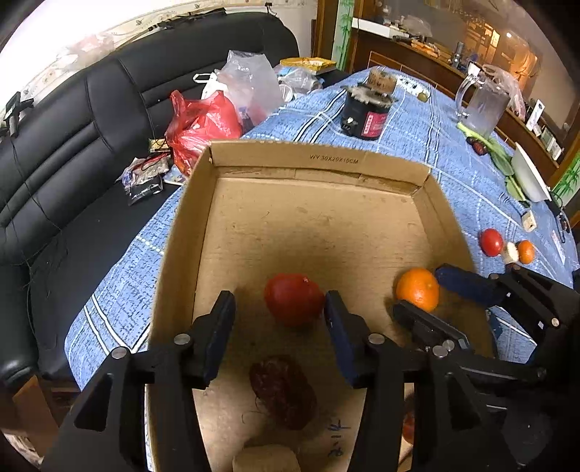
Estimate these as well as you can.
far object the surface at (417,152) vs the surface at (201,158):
surface at (417,152)
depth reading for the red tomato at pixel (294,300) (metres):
0.108
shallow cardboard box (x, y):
(319,165)
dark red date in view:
Yes
